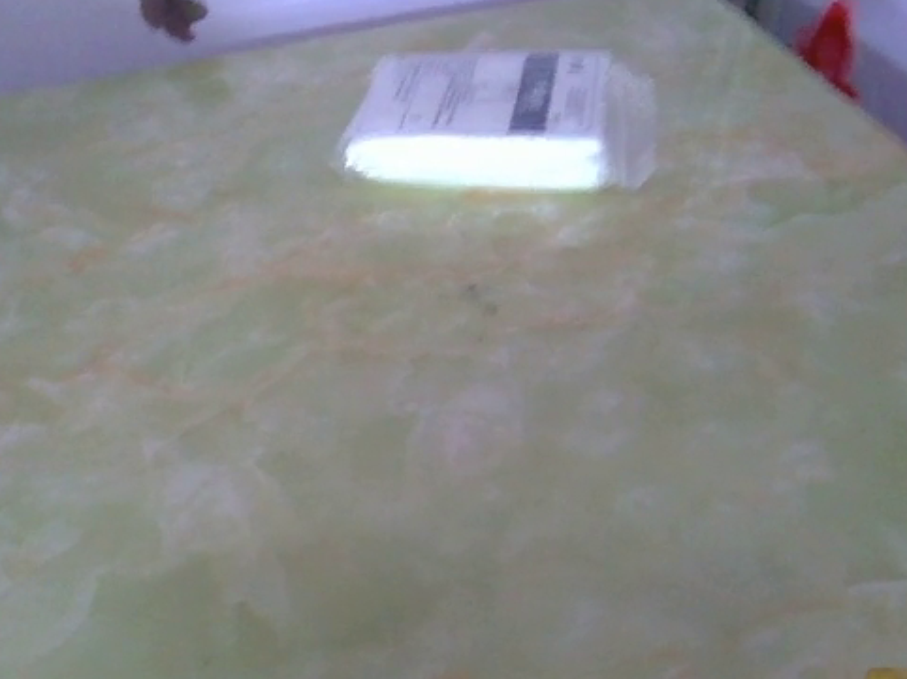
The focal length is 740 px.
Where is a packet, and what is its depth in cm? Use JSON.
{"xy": [497, 117], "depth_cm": 27.6}
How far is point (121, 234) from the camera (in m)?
0.279
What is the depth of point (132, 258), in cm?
26.9
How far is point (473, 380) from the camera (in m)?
0.222
